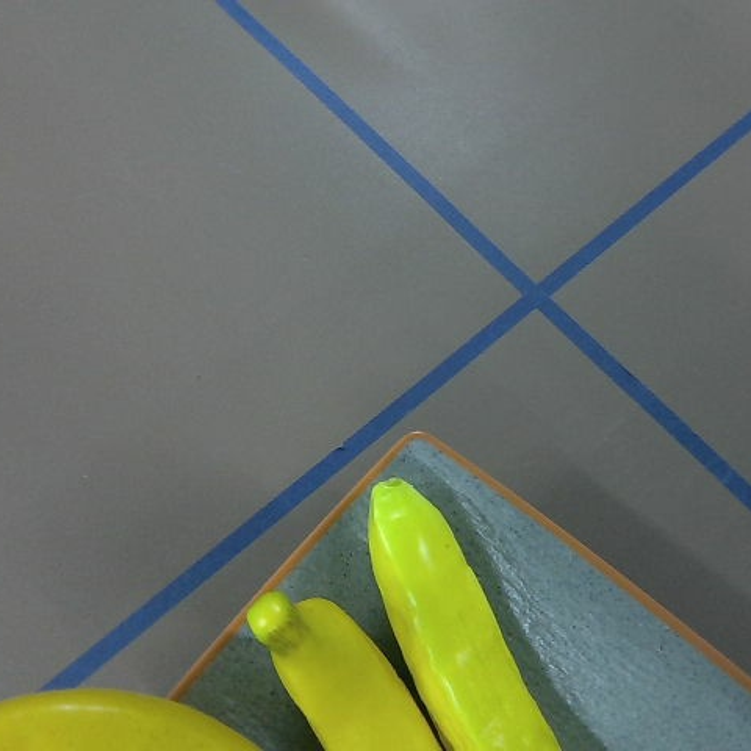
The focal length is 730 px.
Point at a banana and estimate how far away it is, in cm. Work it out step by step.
Position in the image: (338, 676)
Endpoints: (299, 706), (380, 653)
Apparent span = sqrt((380 - 299)^2 + (706 - 653)^2) = 97 px
Physical span: about 3.2 cm
Depth = focal length * physical span / apparent span = 730 * 3.2 / 97 = 24.1 cm
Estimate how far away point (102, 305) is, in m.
0.393
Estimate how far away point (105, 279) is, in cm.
39.9
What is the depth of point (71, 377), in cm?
37.8
